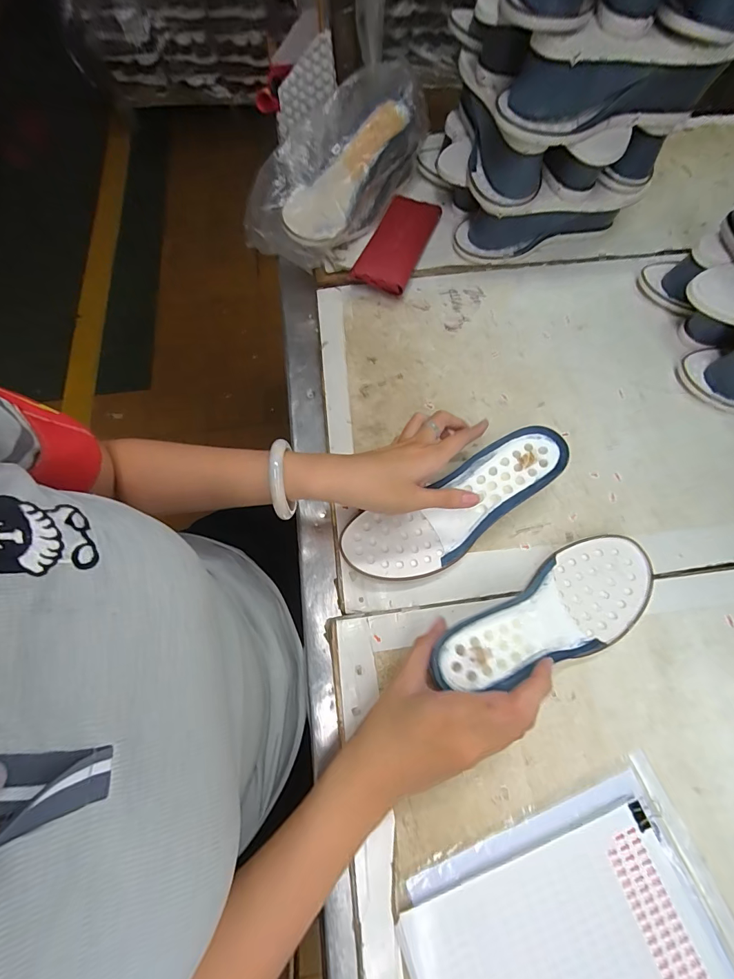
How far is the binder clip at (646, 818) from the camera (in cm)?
32.1
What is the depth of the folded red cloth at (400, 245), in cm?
54.3
